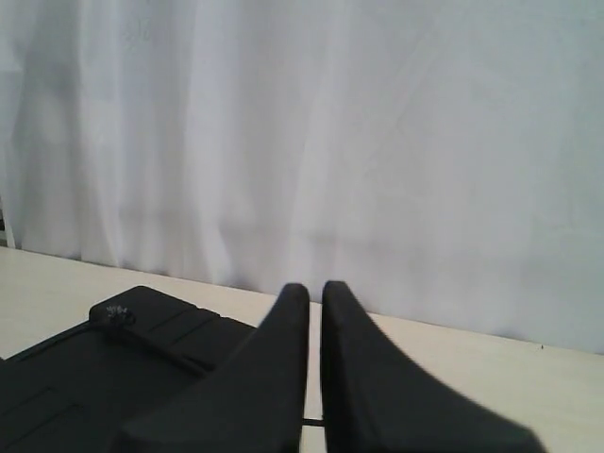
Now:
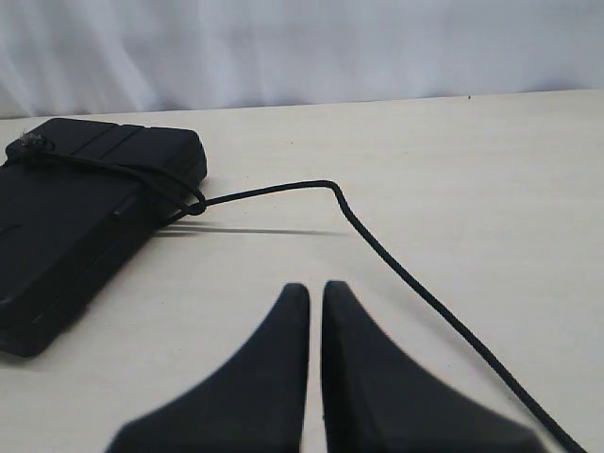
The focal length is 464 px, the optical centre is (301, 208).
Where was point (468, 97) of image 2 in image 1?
[541, 346]
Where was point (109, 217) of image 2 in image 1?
hidden
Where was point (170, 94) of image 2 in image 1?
[246, 274]
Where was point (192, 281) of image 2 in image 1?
out of view
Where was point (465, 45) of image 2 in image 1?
[543, 296]
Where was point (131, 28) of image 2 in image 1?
[229, 214]
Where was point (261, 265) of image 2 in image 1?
out of view
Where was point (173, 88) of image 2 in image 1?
[250, 269]
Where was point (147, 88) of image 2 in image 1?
[227, 264]
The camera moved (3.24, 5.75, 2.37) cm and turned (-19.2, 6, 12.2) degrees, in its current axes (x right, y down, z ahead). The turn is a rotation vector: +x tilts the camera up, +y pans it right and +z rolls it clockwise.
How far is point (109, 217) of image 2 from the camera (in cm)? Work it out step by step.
Match in image 1: hidden, so can't triangulate
Estimated depth ≈ 40.0 cm
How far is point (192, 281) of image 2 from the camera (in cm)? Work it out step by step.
Match in image 1: out of view, so can't triangulate
Estimated depth ≈ 40.8 cm
